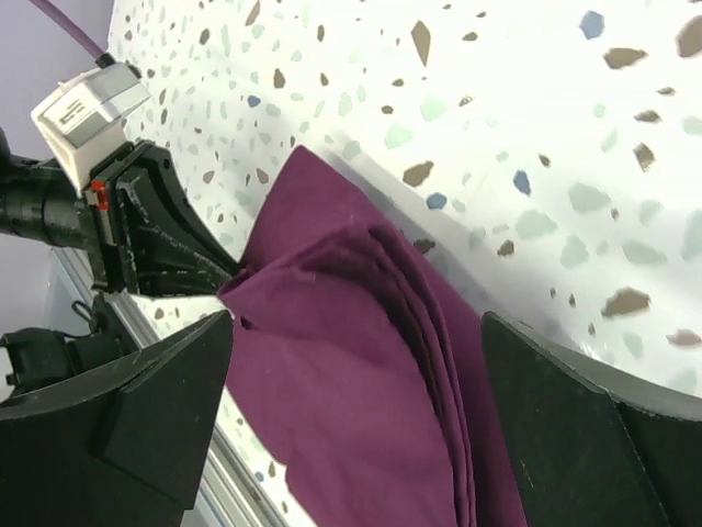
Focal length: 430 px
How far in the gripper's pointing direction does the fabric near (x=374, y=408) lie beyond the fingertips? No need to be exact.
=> 0.02 metres
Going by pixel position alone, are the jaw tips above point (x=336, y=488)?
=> yes
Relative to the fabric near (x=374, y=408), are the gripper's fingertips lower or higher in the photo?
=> higher
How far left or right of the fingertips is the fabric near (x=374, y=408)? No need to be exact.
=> 0.01 metres to the right
